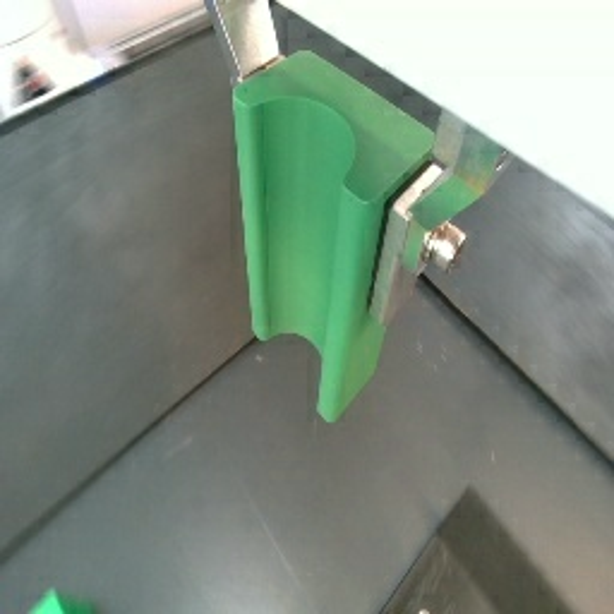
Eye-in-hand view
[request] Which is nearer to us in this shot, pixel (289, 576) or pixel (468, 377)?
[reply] Pixel (289, 576).
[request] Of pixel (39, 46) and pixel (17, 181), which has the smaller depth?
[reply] Pixel (17, 181).
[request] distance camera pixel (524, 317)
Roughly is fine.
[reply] 35 cm.
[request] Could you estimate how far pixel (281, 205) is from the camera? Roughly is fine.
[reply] 15 cm.
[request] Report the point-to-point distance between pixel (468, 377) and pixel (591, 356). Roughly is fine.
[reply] 10 cm.
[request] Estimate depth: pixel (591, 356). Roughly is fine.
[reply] 32 cm.
